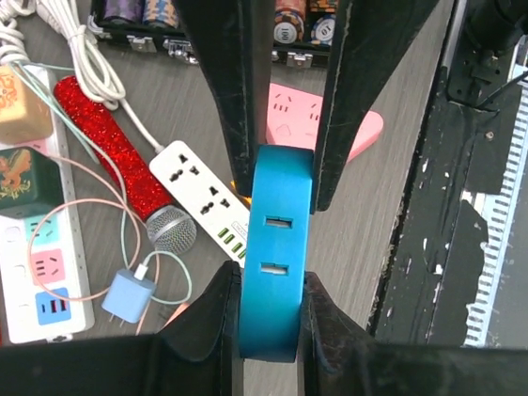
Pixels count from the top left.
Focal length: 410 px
- If the photo is rotated 90 degrees clockwise, which ends up farther left: the light blue plug or the white power strip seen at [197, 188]?
a) the light blue plug
b) the white power strip
- a) the light blue plug
- When a scanner sweeps this picture from top to bottom, does it reach the white power strip later than the light blue plug?
a) yes
b) no
- b) no
- Is the claim 'the light blue plug is not on the left side of the photo' correct?
a) yes
b) no
- b) no
